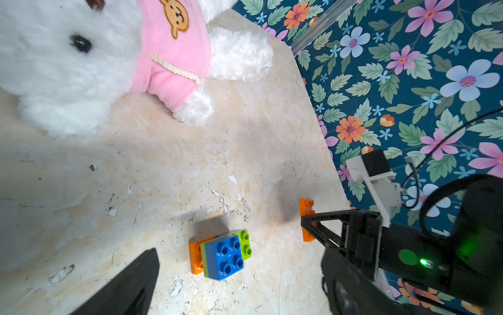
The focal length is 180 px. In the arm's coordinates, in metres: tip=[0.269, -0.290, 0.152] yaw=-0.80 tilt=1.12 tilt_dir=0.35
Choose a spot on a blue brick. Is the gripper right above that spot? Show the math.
Blue brick: at (224, 258)
Spot straight below the gripper: (158, 259)
Gap right in the image ≈ 0.047 m
Gap up in the image ≈ 0.001 m
Image right, in the arm's axes = (cos(yaw), sin(yaw)) = (cos(-0.80), sin(-0.80)) = (0.697, -0.717)
Image up, in the arm's axes = (-sin(yaw), cos(yaw)) = (0.717, 0.697)
Move = gap right × image right + gap up × image up = 0.047 × (0.697, -0.717) + 0.001 × (0.717, 0.697) = (0.033, -0.033) m
New position = tip + move = (0.269, -0.290) + (0.033, -0.033) = (0.302, -0.323) m
Length of the move = √(0.033² + (-0.033)²) = 0.047 m
Lined up (within 0.02 m)? 0.047 ≥ 0.02, so no
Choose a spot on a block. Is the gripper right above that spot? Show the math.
Block: at (194, 246)
Spot straight below the gripper: (158, 259)
Gap right in the image ≈ 0.035 m
Gap up in the image ≈ 0.013 m
Image right, in the arm's axes = (cos(yaw), sin(yaw)) = (cos(-0.80), sin(-0.80)) = (0.697, -0.717)
Image up, in the arm's axes = (-sin(yaw), cos(yaw)) = (0.717, 0.697)
Move = gap right × image right + gap up × image up = 0.035 × (0.697, -0.717) + 0.013 × (0.717, 0.697) = (0.034, -0.016) m
New position = tip + move = (0.269, -0.290) + (0.034, -0.016) = (0.303, -0.306) m
Length of the move = √(0.034² + (-0.016)²) = 0.038 m
Lined up (within 0.02 m)? 0.038 ≥ 0.02, so no
